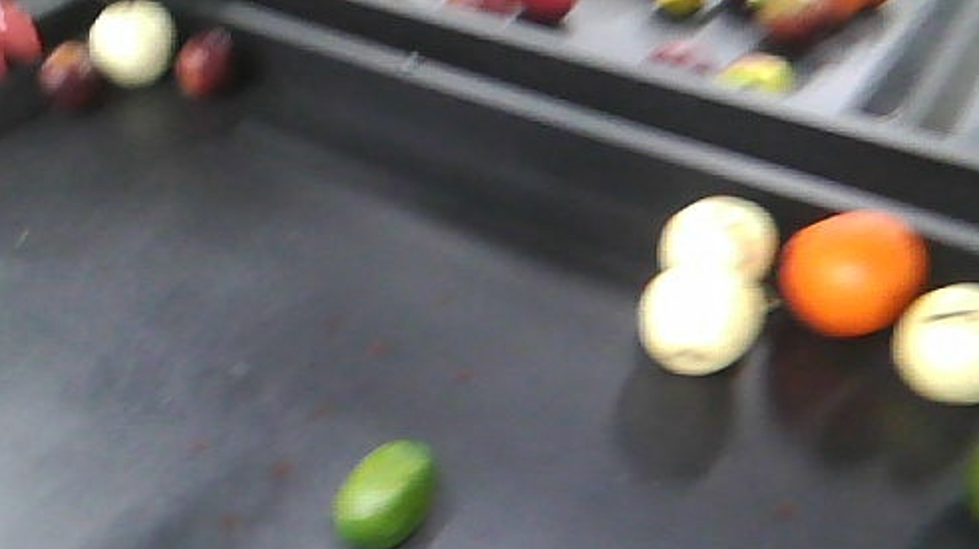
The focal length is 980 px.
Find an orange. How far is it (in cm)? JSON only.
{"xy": [852, 269], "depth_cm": 71.4}
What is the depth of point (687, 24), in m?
1.177
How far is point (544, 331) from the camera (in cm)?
77.5
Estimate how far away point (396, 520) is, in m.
0.595
